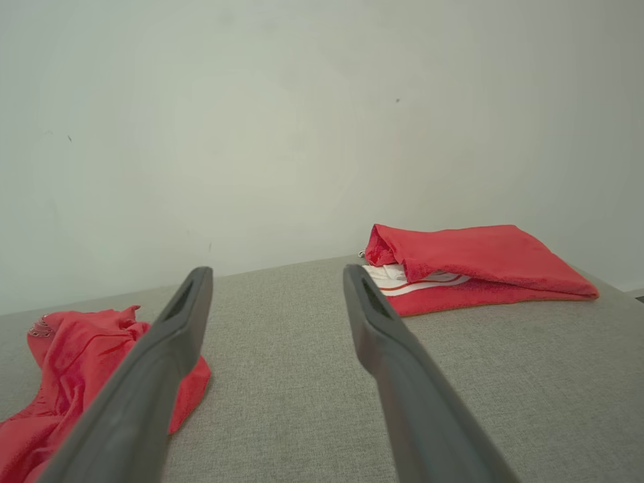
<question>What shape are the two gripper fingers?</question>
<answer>Long, with rounded tips</answer>
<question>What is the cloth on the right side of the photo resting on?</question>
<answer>The cloth is resting on a grey fabric-like surface.</answer>
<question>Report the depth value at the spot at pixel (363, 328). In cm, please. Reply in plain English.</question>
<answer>Roughly 9.0 cm.</answer>
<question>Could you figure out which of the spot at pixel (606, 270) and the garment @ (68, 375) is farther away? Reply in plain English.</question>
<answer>I'd go with the spot at pixel (606, 270).</answer>
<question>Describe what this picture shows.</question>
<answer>Two grey gripper fingers point over a grey surface, with a crumpled red cloth on the left, a folded red cloth with some white on the right, and a plain pale wall behind.</answer>
